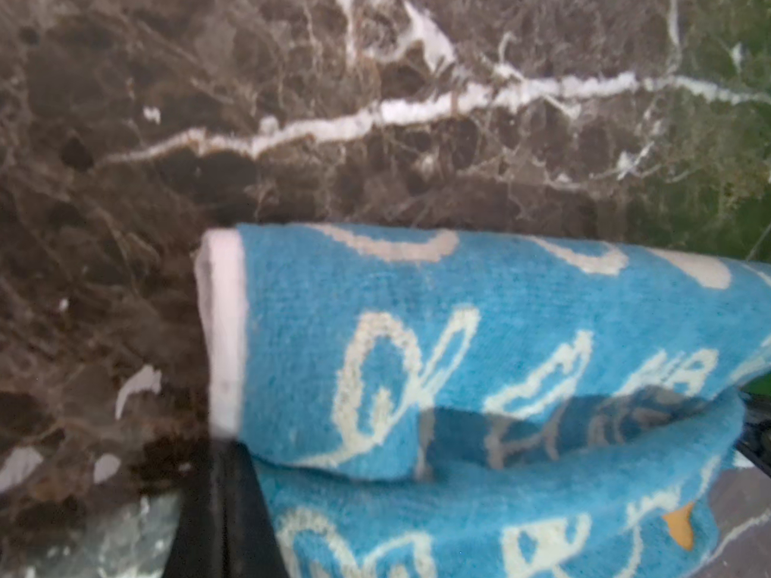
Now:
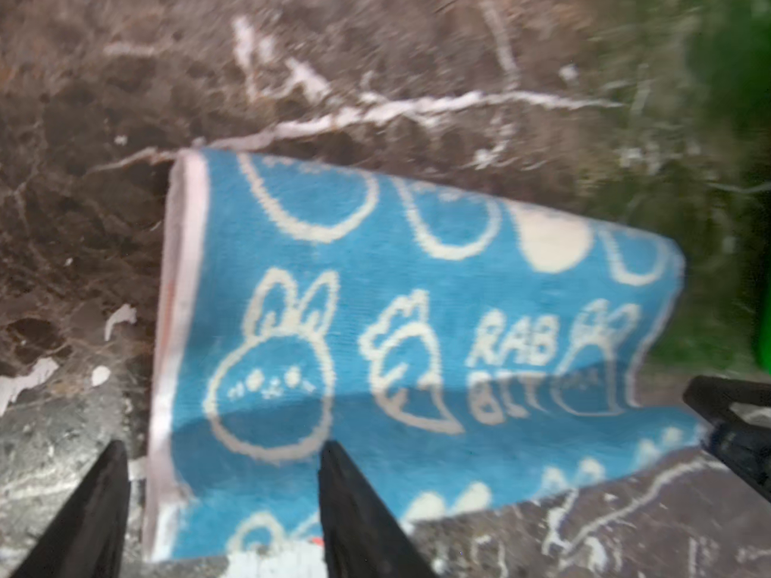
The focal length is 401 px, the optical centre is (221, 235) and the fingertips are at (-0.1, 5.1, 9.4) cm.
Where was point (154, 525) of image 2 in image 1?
out of view
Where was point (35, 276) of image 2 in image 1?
[8, 328]
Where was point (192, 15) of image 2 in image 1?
out of view
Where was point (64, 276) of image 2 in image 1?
[55, 327]
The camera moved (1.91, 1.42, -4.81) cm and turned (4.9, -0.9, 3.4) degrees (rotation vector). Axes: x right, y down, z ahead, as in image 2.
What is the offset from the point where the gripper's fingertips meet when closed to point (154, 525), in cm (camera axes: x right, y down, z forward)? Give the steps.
Same point in image 1: out of view, so can't triangulate
Estimated depth ~ 11.5 cm
Right of the camera ~ -1.9 cm
Down from the camera ~ 7.8 cm
Offset = (right, down, depth) - fingertips = (-1.9, 7.8, 11.5) - (-0.1, 5.1, 9.4) = (-1.8, 2.7, 2.1) cm
Between the fingers? no
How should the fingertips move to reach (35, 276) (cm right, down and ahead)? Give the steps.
Same point in image 1: (8, 328)
Lens distortion: small
Without the rotation = (8, 328) rotated by (-4.9, 0.9, -3.4) degrees = (18, 377)
Parallax in y = 377 - 276 = 101 px
Pixels from centre = 377 - 235 = 142 px
Depth = (focal length * move down - pixels from centre * move ahead) / parallax = (401 * 1.42 - 142 * (-4.81)) / 101 = (569.42 - (-683.02)) / 101 = 1252.44 / 101 = 12.4 cm
Right of the camera = (x - centre x) * depth / focal length = (35 - 221) * 12.4 / 401 = -5.8 cm
Down from the camera = (y - centre y) * depth / focal length = (276 - 235) * 12.4 / 401 = 1.3 cm
Offset = (right, down, depth) - fingertips = (-5.8, 1.3, 12.4) - (-0.1, 5.1, 9.4) = (-5.7, -3.8, 3.0) cm
Between the fingers? no
